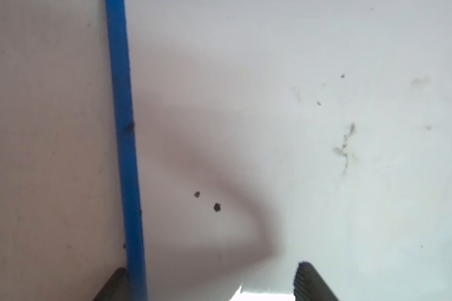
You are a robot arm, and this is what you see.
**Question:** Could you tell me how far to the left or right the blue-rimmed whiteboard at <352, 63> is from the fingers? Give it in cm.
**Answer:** Right by 6.1 centimeters.

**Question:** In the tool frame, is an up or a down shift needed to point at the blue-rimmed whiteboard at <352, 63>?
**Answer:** Up.

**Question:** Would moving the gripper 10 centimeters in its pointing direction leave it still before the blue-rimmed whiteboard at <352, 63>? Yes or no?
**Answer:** No.

